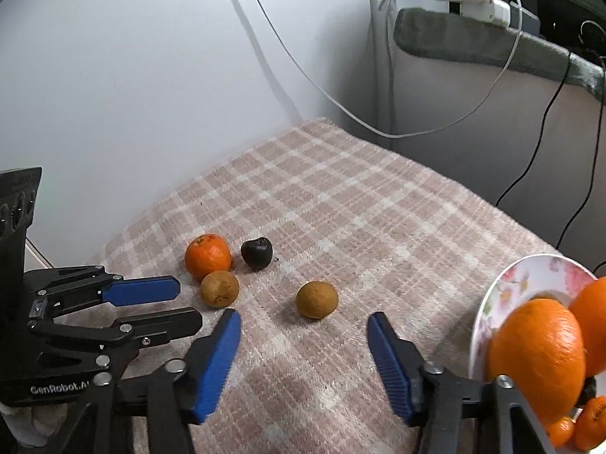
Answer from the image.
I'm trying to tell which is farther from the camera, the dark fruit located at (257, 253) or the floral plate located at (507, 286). the dark fruit
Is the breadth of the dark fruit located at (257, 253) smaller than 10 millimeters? no
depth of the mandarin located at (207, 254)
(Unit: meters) approx. 0.191 meters
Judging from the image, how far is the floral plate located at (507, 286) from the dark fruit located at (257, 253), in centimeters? approx. 18.6 centimeters
